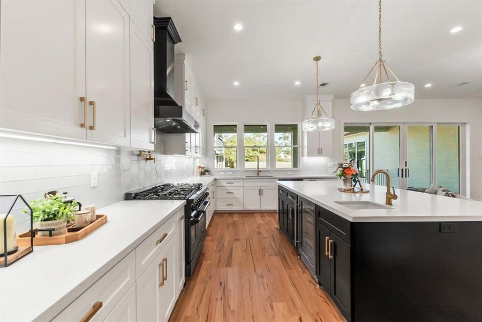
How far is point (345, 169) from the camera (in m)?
2.557
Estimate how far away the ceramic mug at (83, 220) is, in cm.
112.9
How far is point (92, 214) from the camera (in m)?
1.227
